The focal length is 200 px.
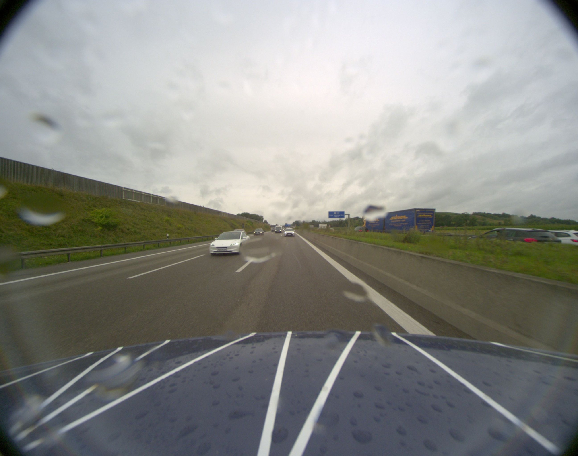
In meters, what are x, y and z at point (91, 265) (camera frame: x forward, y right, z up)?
(10.72, -10.48, -1.86)

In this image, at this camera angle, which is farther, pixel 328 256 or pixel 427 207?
pixel 427 207

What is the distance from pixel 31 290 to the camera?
6194 mm

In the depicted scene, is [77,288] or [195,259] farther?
[195,259]

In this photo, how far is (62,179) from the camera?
73.9ft

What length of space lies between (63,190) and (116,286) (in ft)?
79.6

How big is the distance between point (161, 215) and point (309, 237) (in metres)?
25.0

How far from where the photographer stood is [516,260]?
148 inches

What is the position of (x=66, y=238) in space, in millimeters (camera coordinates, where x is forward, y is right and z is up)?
(15819, -17403, -633)

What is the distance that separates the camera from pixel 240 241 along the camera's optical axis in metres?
12.9

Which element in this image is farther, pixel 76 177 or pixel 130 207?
pixel 130 207

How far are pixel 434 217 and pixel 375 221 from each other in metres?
13.0

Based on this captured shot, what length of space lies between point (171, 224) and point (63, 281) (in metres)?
27.5

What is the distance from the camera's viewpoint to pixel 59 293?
5.80 meters

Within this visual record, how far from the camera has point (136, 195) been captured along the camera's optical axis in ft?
109

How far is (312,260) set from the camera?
10.0m

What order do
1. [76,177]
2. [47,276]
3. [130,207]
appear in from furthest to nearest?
[130,207]
[76,177]
[47,276]

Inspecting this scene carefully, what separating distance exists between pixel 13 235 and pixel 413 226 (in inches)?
1401

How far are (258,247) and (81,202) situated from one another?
2081 centimetres

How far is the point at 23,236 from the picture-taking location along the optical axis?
13.5 meters

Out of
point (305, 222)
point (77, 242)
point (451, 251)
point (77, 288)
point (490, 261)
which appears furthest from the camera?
point (305, 222)

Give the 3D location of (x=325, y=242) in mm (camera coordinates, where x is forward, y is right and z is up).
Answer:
(14295, 2523, -877)

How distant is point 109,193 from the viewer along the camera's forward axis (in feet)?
92.7
